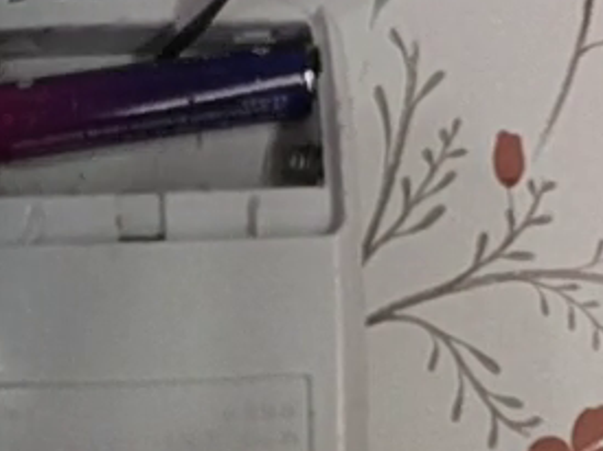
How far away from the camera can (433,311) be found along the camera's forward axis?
106 mm

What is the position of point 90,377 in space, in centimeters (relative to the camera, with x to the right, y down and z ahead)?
(-2.3, 1.7, 8.1)

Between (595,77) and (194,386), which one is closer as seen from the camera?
(194,386)

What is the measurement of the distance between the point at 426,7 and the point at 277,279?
52mm

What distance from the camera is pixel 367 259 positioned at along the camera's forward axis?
10.6 centimetres

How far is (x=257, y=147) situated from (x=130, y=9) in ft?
0.083

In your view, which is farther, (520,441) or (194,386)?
(520,441)

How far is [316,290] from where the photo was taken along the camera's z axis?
87 millimetres

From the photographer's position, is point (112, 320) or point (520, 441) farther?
point (520, 441)

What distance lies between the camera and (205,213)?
8.8 cm

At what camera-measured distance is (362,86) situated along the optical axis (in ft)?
0.357

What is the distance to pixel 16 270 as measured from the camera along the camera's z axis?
8.1 centimetres

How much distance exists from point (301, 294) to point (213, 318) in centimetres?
1.1

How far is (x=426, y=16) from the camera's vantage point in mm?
111

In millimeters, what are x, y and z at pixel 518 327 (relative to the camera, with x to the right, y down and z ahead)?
(32, 15, 108)

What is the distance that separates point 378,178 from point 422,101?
0.045 feet

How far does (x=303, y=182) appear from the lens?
0.098 metres

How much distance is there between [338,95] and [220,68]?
0.015m

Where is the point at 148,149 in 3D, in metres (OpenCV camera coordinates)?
(-0.021, -0.010, 0.099)

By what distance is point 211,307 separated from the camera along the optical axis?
0.085 meters

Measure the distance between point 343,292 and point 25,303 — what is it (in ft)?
0.121
